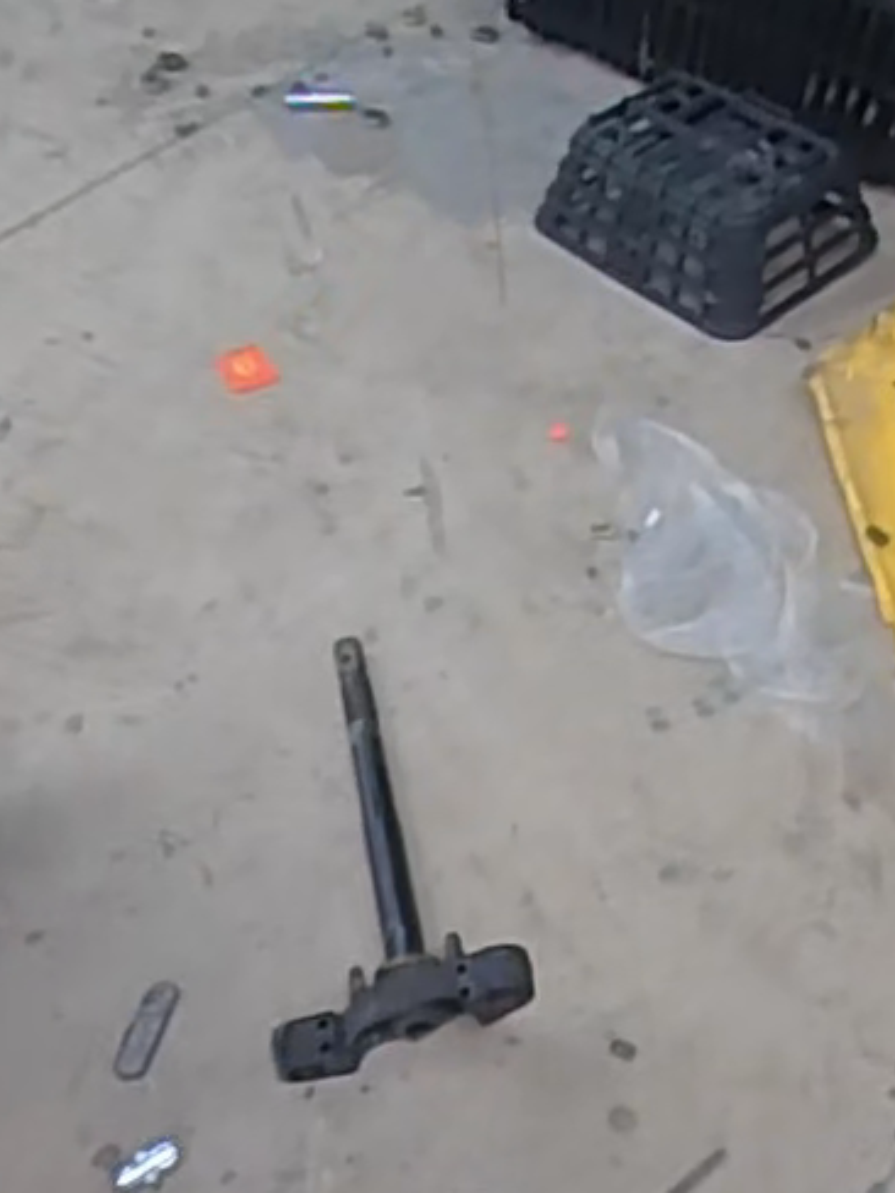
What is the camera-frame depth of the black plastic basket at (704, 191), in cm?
167.9
